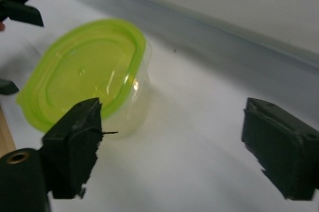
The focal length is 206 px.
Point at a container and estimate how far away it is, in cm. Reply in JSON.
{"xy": [91, 71], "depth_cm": 16.0}
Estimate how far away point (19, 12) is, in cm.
23.8
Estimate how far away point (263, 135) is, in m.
0.081
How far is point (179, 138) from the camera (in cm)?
17.0
